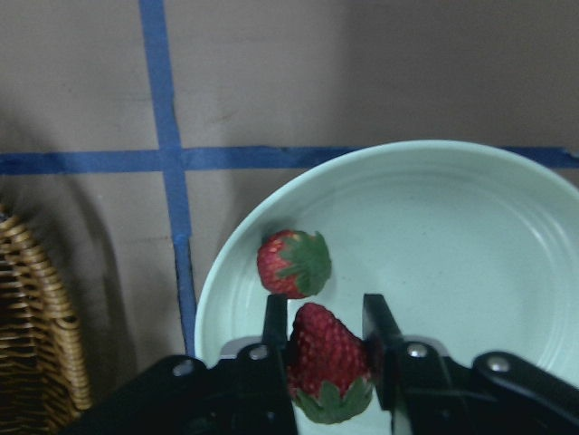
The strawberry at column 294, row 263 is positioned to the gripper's left.
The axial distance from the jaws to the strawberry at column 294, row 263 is 1.5 cm.
